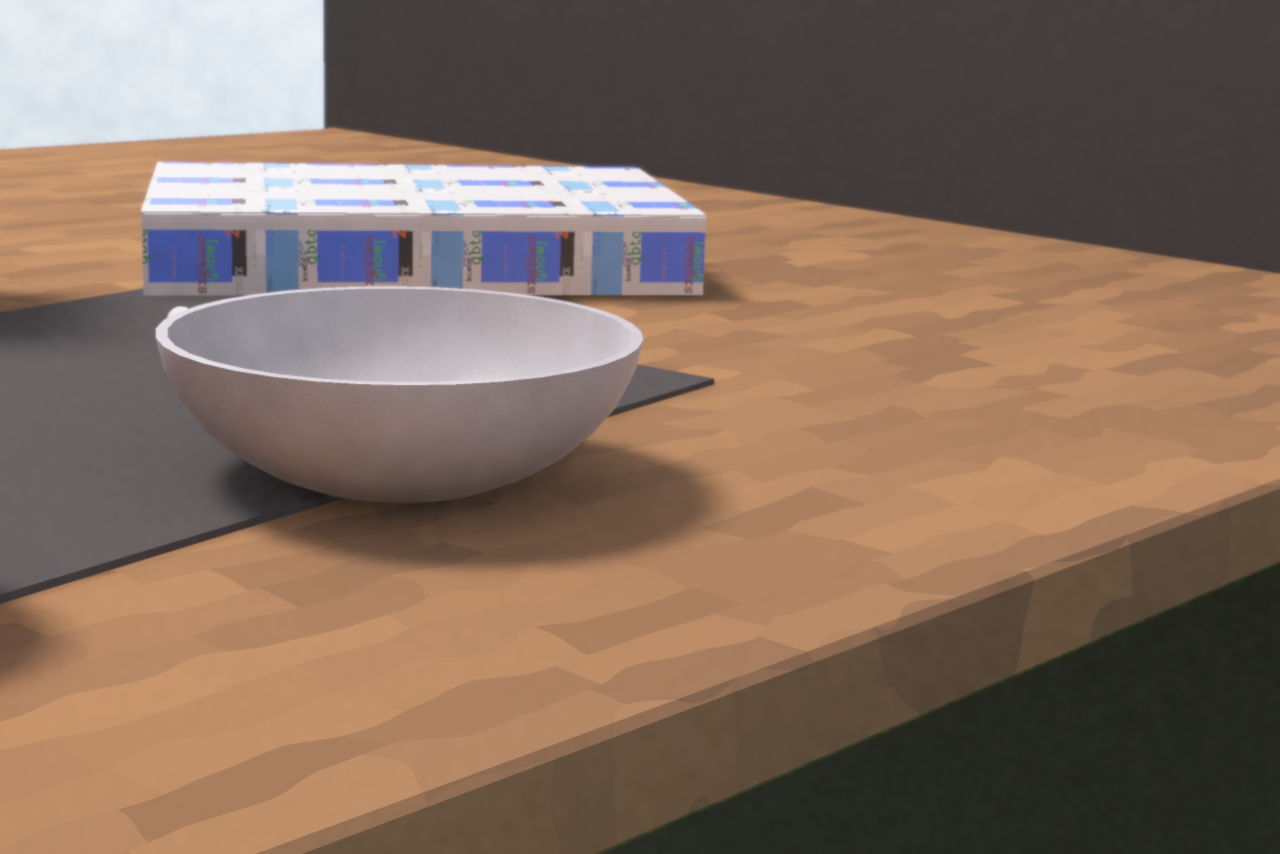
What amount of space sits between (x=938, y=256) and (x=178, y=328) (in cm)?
50.8

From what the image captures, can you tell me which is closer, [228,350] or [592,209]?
[228,350]

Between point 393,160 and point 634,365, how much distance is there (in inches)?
30.14

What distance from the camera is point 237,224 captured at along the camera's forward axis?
0.810m

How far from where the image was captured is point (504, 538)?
0.521 metres

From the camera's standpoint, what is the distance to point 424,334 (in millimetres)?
619

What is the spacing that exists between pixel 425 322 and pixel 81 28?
2.263 m

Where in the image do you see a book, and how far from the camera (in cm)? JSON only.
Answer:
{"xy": [417, 230], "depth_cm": 82.4}

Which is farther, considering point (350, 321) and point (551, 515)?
point (350, 321)

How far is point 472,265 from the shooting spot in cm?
83.1

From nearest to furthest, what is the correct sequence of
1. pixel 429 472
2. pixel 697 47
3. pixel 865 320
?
1. pixel 429 472
2. pixel 865 320
3. pixel 697 47

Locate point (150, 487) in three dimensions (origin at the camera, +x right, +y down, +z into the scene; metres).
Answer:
(-0.132, 0.016, 0.547)

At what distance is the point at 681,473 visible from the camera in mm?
587

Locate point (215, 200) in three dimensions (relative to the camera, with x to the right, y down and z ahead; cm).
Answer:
(-17.5, -9.4, 83.7)

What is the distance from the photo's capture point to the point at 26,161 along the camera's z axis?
3.997ft

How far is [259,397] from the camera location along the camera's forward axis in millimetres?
503

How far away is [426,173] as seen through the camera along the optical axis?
0.945 meters

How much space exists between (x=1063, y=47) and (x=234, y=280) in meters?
0.459
